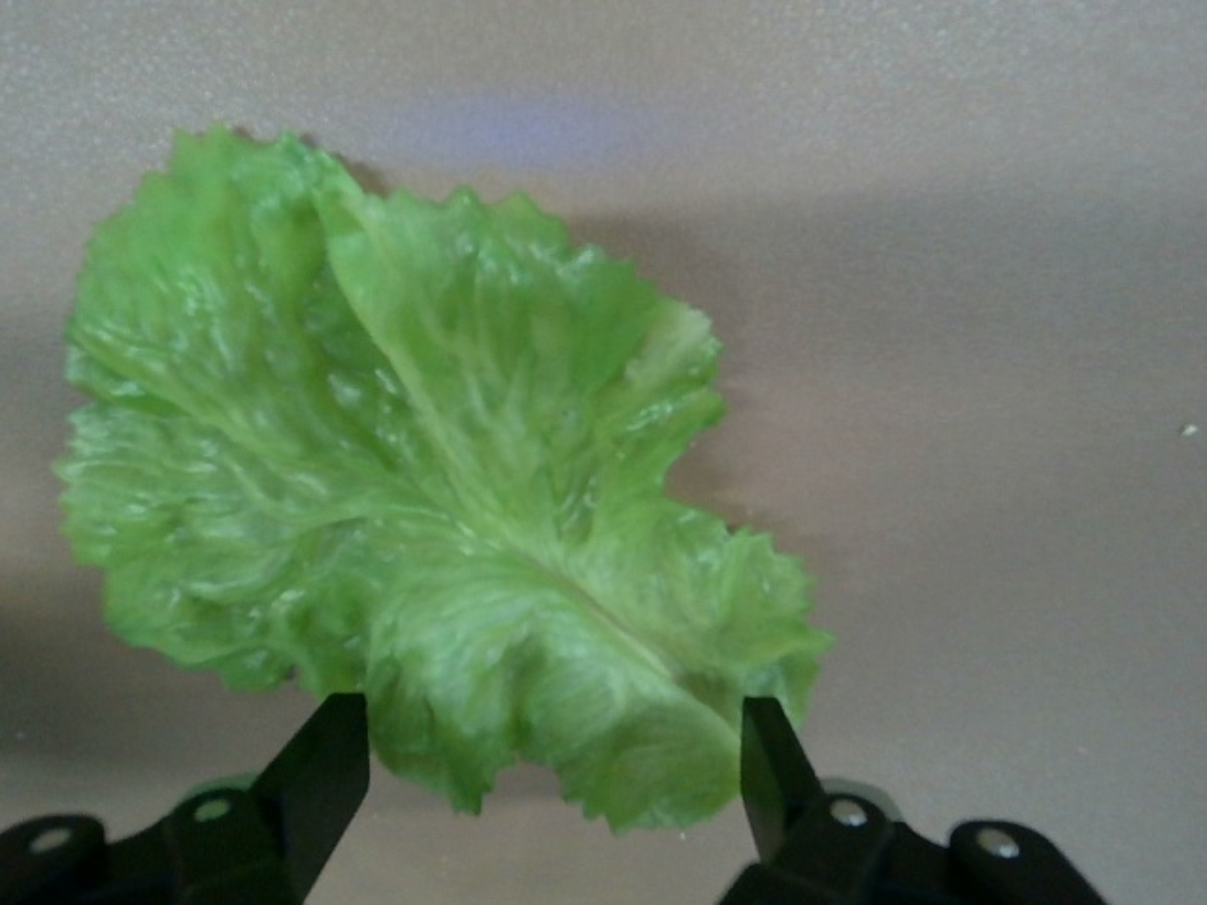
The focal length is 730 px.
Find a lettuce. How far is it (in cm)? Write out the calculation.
Location: (380, 434)
Edges: (79, 294), (815, 666)
Size in pixels = sqrt((815 - 79)^2 + (666 - 294)^2) = 825 px
Real size ≈ 14.8 cm
Distance = focal length * real size / size in pixels = 730 * 14.8 / 825 = 13.1 cm
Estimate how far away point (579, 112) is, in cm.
11.8
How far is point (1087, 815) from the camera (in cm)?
17.4
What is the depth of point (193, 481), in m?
0.128
